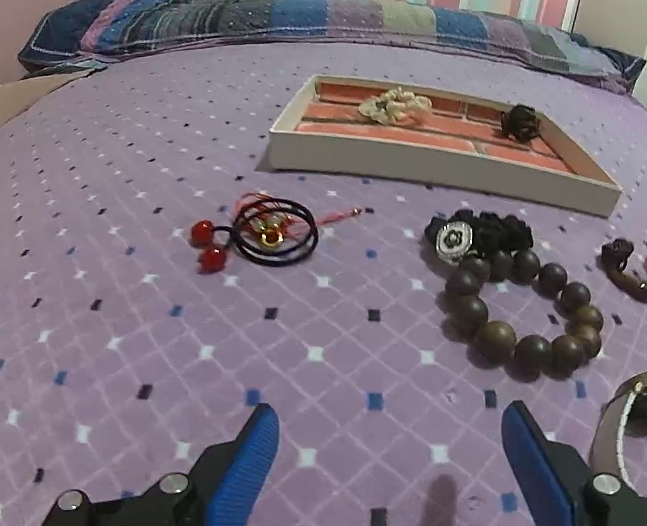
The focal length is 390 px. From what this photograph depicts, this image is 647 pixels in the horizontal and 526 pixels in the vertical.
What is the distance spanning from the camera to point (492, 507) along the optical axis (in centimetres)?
11.6

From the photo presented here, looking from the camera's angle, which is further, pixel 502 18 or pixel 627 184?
pixel 502 18

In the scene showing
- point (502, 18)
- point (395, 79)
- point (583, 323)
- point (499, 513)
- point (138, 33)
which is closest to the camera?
point (499, 513)

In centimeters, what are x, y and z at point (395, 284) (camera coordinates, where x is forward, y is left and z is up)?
(21.1, -3.9, -1.2)

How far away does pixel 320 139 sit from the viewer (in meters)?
0.300

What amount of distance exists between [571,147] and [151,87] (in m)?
0.677

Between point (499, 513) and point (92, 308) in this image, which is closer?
point (499, 513)

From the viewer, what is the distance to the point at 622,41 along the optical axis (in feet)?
3.250

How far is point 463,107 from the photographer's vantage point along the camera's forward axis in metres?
0.478

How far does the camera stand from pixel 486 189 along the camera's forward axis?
30.6cm

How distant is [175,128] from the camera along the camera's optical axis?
1.375 feet

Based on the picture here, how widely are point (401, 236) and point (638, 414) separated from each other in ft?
0.585

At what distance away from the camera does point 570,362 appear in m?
0.154

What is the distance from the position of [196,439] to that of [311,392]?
0.174 ft

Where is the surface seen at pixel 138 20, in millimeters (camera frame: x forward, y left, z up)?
(993, 643, 801)

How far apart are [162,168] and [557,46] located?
1.342 meters

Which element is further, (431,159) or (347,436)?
(431,159)

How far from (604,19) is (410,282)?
1756mm

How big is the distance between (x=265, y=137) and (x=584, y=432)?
1.225 feet

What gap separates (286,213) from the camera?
10.11 inches

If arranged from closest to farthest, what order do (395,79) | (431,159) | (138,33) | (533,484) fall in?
1. (533,484)
2. (431,159)
3. (395,79)
4. (138,33)

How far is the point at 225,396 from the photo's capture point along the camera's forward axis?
15.6cm

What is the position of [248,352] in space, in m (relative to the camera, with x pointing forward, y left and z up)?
(0.174, 0.035, -0.040)
